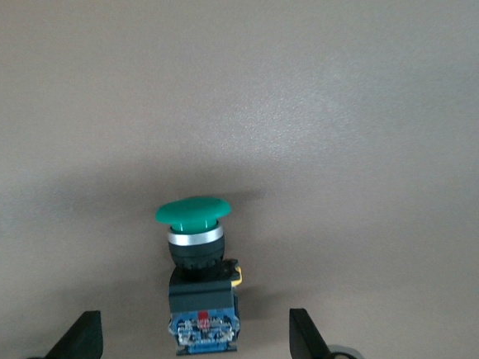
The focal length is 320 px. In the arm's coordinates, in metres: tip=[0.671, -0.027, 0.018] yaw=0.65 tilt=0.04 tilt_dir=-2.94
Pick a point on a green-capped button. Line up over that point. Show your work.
Green-capped button: pixel (195, 214)
Where the gripper would land: (196, 312)
Gap right in the image: about 0.000 m
Gap up in the image: about 0.051 m
Image right, in the arm's axes = (cos(yaw), sin(yaw)) = (cos(0.65), sin(0.65)) = (0.796, 0.605)
Image up, in the arm's axes = (-sin(yaw), cos(yaw)) = (-0.605, 0.796)
Move = gap right * image right + gap up * image up = 0.000 * (0.796, 0.605) + 0.051 * (-0.605, 0.796) = (-0.031, 0.041) m
Goal = tip + move = (0.671, -0.027) + (-0.031, 0.041) = (0.640, 0.014) m
Distance to move = sqrt((-0.031)^2 + 0.041^2) = 0.051 m
Lined up before the move (within 0.02 m)? 0.051 >= 0.02, so no
